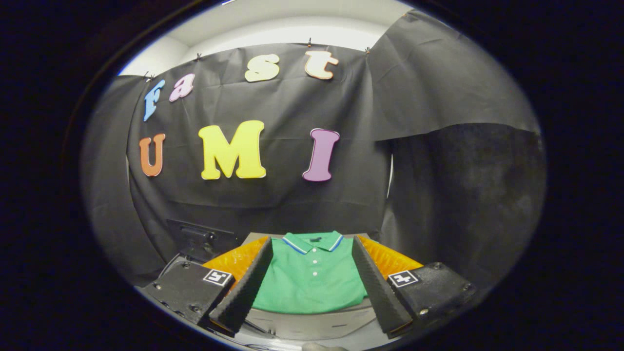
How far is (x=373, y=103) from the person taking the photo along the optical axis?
673mm

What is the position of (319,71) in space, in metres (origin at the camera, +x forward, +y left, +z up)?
(0.671, -0.017, 0.670)

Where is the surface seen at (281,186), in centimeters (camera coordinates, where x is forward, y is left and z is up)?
(77.7, 17.8, -5.4)

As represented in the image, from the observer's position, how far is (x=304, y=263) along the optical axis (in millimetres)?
290

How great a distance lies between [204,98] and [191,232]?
30.43 inches

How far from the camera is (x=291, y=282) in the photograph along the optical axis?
225 millimetres

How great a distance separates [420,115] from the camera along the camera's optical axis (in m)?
0.38

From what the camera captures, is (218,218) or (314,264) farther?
(218,218)

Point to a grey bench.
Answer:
(312, 321)

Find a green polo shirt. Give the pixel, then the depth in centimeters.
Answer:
[312,282], 22.3 centimeters

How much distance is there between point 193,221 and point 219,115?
741mm

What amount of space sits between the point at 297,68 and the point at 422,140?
2.479ft

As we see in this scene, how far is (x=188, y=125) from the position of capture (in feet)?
1.97

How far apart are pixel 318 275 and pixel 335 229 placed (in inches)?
24.97

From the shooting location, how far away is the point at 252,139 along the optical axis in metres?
0.69

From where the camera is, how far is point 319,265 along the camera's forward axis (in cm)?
28.1

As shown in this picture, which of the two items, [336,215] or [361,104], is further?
[336,215]

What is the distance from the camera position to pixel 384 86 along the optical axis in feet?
1.79

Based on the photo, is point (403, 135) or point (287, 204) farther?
point (287, 204)
